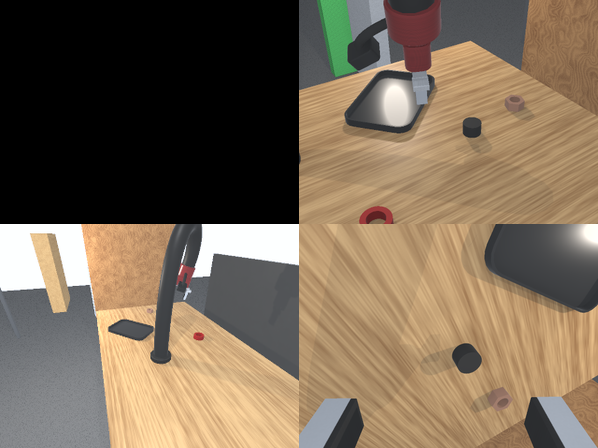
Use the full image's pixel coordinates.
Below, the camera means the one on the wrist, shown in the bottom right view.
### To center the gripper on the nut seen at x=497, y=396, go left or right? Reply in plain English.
To line up with the nut seen at x=497, y=396, the gripper must shift right.

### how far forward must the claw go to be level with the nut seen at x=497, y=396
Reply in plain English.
Depth-wise, along the approach, the nut seen at x=497, y=396 lies in front of the fingers by 0.213 m.

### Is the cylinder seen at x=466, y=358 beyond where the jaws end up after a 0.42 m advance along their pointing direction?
no

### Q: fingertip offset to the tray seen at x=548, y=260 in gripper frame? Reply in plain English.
I can touch the tray seen at x=548, y=260 with my fingertips by moving 0.146 m to the right, 0.033 m up and 0.234 m forward.

